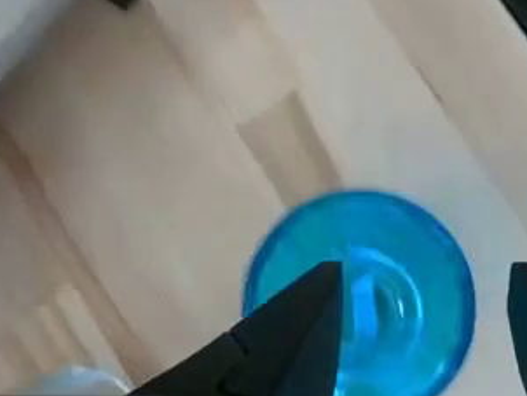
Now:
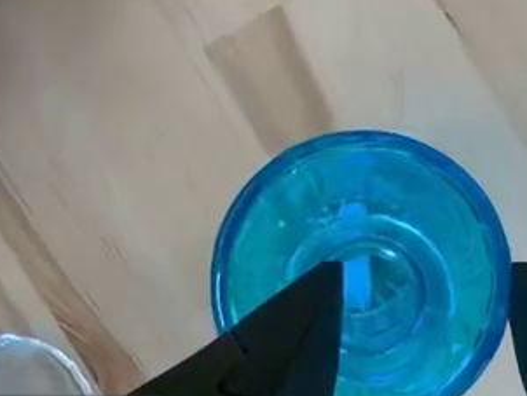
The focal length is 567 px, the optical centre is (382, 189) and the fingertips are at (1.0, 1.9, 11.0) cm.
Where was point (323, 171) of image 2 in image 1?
[330, 221]
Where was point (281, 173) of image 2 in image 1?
[296, 222]
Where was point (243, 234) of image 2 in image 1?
[265, 275]
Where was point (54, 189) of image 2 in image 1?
[117, 248]
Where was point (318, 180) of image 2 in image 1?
[326, 228]
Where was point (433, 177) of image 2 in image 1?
[412, 226]
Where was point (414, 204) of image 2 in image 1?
[398, 247]
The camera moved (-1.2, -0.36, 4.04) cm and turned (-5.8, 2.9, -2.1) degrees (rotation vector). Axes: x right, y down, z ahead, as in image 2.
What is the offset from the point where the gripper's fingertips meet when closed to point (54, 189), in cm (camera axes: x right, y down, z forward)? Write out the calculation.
Same point in image 1: (117, 248)
Lens distortion: small
Corrected for the turn = (117, 248) rotated by (5.8, -2.9, 2.1) degrees = (81, 181)
Parallax in x = 81 - 54 = 27 px
Pixels from centre = 81 - 382 = -301 px
Depth = (focal length · move right - pixels from centre · move ahead) / parallax = (567 · (-1.2) - (-301) · 4.04) / 27 = (-680.4 - (-1216.04)) / 27 = 535.64 / 27 = 19.8 cm
Right of the camera = (x - centre x) · depth / focal length = (54 - 382) · 19.8 / 567 = -11.5 cm
Down from the camera = (y - centre y) · depth / focal length = (189 - 189) · 19.8 / 567 = 0.0 cm
Offset = (right, down, depth) - fingertips = (-11.5, 0.0, 19.8) - (1.0, 1.9, 11.0) = (-12.5, -1.9, 8.8) cm
Would the fingertips close on that exact spot? no
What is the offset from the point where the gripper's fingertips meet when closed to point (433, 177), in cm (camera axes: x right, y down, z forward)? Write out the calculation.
Same point in image 1: (412, 226)
Lens distortion: small
Corrected for the turn = (412, 226) rotated by (5.8, -2.9, 2.1) degrees = (383, 169)
Parallax in x = 383 - 433 = -50 px
Pixels from centre = 383 - 382 = 1 px
Depth = (focal length · move right - pixels from centre · move ahead) / parallax = (567 · (-1.2) - 1 · 4.04) / (-50) = (-680.4 - 4.04) / (-50) = -684.44 / (-50) = 13.7 cm
Right of the camera = (x - centre x) · depth / focal length = (433 - 382) · 13.7 / 567 = 1.2 cm
Down from the camera = (y - centre y) · depth / focal length = (177 - 189) · 13.7 / 567 = -0.3 cm
Offset = (right, down, depth) - fingertips = (1.2, -0.3, 13.7) - (1.0, 1.9, 11.0) = (0.2, -2.2, 2.7) cm
Would the fingertips close on that exact spot? no
